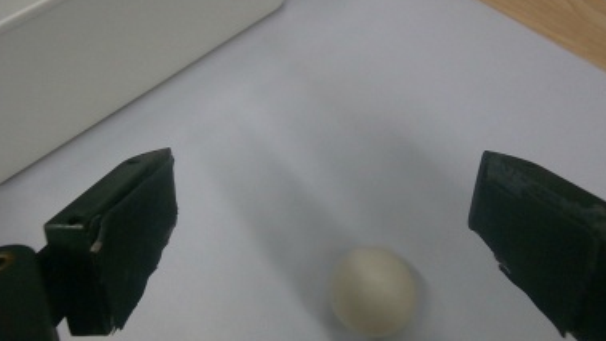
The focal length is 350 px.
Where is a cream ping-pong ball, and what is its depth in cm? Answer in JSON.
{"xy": [373, 293], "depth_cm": 14.8}
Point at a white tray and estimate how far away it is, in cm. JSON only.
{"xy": [77, 29], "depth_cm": 18.5}
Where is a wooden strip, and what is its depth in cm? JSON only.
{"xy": [578, 18], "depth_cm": 28.1}
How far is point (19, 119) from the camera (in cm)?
20.0
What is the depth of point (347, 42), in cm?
26.5
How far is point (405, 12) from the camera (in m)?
0.275
